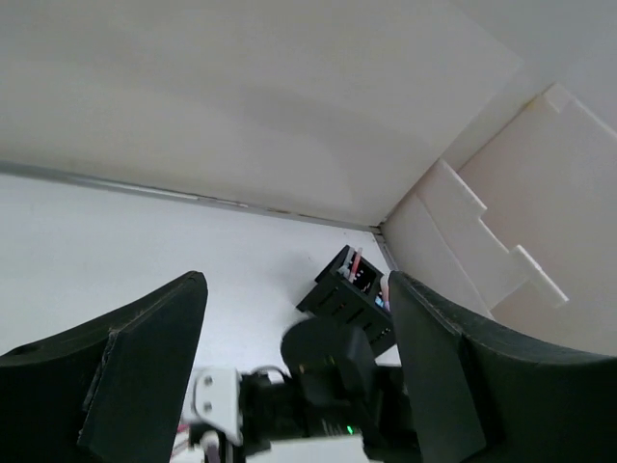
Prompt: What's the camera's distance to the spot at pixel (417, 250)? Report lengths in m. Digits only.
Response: 1.048

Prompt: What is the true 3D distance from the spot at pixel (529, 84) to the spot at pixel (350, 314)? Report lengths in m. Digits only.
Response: 0.727

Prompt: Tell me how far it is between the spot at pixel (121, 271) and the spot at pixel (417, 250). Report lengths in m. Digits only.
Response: 0.744

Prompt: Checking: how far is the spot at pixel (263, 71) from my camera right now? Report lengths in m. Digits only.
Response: 0.663

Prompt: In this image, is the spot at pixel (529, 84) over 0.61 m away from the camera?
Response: Yes

